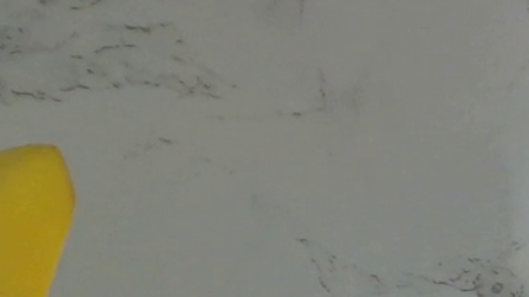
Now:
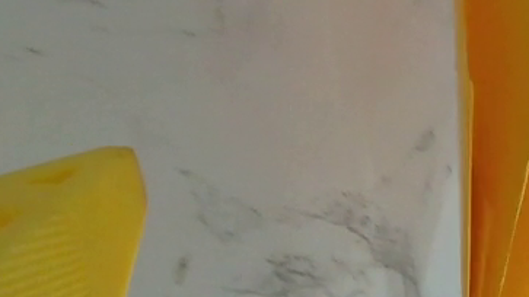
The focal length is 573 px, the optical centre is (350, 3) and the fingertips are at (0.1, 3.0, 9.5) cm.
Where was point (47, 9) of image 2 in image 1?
[173, 105]
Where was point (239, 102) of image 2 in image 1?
[351, 173]
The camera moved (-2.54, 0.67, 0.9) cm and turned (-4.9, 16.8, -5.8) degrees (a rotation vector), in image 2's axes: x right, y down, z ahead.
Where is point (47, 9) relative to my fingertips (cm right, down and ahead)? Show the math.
In image 1: (173, 105)
Lens distortion: small
With the camera's turn undone = (173, 105) rotated by (4.9, -16.8, 5.8) degrees = (-41, 36)
Shift in x = -41 - 47 = -88 px
Pixels from centre = -41 - 350 = -391 px
Depth = (focal length * move right - pixels from centre * move ahead) / shift = (573 * (-2.54) - (-391) * 0.9) / (-88) = (-1455.42 - (-351.9)) / (-88) = -1103.52 / (-88) = 12.5 cm
Right of the camera = (x - centre x) * depth / focal length = (47 - 350) * 12.5 / 573 = -6.6 cm
Down from the camera = (y - centre y) * depth / focal length = (9 - 3) * 12.5 / 573 = 0.1 cm
Offset = (right, down, depth) - fingertips = (-6.6, 0.1, 12.5) - (0.1, 3.0, 9.5) = (-6.7, -2.9, 3.0) cm
Would the fingertips close on that exact spot? no
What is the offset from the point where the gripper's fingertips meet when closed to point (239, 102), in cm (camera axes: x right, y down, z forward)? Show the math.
In image 1: (351, 173)
Lens distortion: small
With the camera's turn undone = (351, 173) rotated by (4.9, -16.8, 5.8) degrees = (165, 118)
Shift in x = 165 - 239 = -74 px
Pixels from centre = 165 - 350 = -185 px
Depth = (focal length * move right - pixels from centre * move ahead) / shift = (573 * (-2.54) - (-185) * 0.9) / (-74) = (-1455.42 - (-166.5)) / (-74) = -1288.92 / (-74) = 17.4 cm
Right of the camera = (x - centre x) * depth / focal length = (239 - 350) * 17.4 / 573 = -3.4 cm
Down from the camera = (y - centre y) * depth / focal length = (102 - 3) * 17.4 / 573 = 3.0 cm
Offset = (right, down, depth) - fingertips = (-3.4, 3.0, 17.4) - (0.1, 3.0, 9.5) = (-3.5, 0.0, 7.9) cm
Would the fingertips close on that exact spot? no
